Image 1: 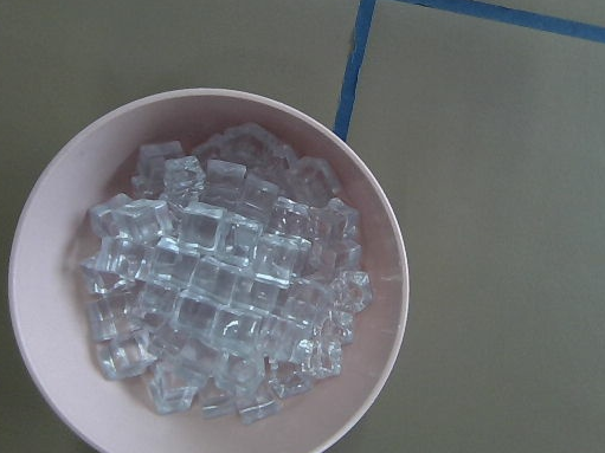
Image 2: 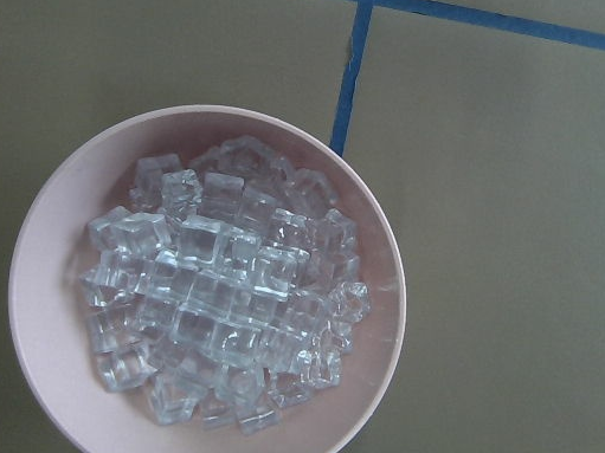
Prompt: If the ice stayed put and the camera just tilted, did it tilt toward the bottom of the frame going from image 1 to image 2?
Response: yes

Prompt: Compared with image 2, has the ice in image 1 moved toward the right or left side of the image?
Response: left

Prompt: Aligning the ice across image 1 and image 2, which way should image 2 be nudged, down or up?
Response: down

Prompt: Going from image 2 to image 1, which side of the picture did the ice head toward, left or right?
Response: left

